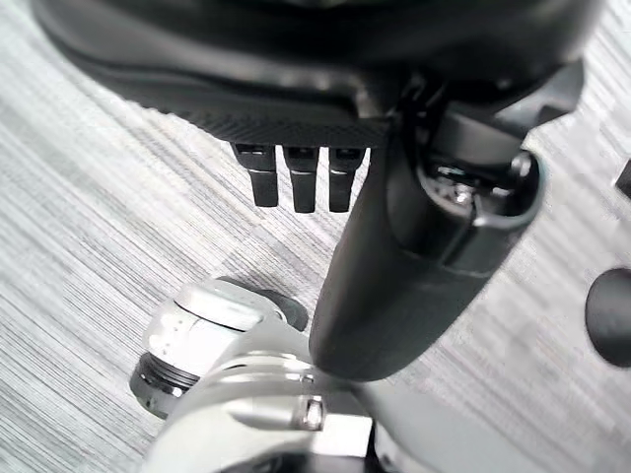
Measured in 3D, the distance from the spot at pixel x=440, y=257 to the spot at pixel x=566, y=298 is 83.8 centimetres.
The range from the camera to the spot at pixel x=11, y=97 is 50.4 centimetres.
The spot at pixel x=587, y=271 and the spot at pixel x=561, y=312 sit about 11.9 centimetres from each other.
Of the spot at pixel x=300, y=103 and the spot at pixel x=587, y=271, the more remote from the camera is the spot at pixel x=587, y=271.
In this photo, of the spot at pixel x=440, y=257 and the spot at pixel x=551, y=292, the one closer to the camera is the spot at pixel x=440, y=257.
